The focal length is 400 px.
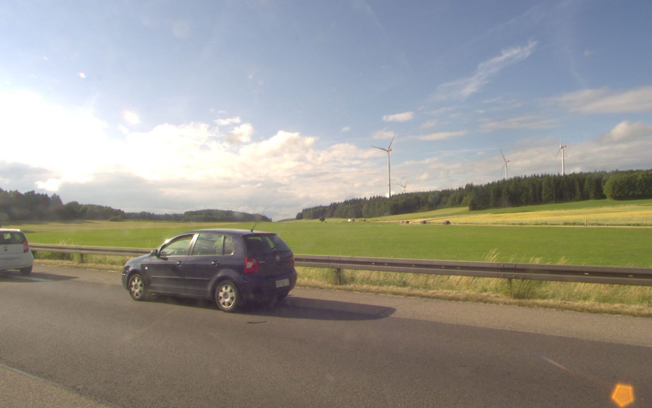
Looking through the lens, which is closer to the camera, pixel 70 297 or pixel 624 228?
pixel 70 297

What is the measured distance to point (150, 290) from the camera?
315 inches

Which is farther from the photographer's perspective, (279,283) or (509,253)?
(509,253)

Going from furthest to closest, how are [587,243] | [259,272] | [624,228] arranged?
[624,228] > [587,243] > [259,272]

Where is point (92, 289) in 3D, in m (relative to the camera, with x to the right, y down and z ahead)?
(-5.63, 1.99, 9.64)

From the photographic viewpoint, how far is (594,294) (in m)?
9.73

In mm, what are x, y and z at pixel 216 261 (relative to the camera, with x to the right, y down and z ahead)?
(-1982, 1012, 7219)

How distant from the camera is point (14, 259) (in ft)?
41.0

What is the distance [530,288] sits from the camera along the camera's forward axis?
7963mm

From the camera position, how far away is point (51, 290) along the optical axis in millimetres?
9560

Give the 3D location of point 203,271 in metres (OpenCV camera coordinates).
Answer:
(-2.23, 1.19, 7.25)

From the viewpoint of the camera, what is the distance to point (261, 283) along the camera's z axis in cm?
689

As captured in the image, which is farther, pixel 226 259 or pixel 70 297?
pixel 70 297

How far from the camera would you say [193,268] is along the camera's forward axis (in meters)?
7.39

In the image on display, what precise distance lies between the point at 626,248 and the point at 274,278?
138 ft

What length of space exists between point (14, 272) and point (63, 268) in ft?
4.73

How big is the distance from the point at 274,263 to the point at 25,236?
10.5 metres

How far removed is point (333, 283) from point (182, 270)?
12.8 feet

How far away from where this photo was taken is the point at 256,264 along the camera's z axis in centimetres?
694

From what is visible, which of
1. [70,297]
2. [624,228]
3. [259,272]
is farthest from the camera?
[624,228]

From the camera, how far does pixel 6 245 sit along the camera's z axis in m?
12.4

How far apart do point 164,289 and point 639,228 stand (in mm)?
83089

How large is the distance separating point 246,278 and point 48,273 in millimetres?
9787
